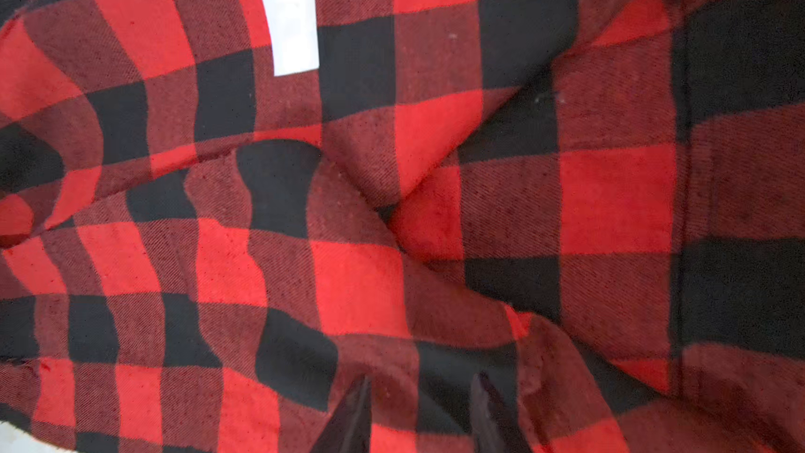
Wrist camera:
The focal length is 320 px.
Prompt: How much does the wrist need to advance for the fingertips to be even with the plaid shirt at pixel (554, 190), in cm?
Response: 4.9 cm

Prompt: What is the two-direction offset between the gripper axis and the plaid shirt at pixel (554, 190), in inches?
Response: Right by 2.1 in; up by 1.6 in

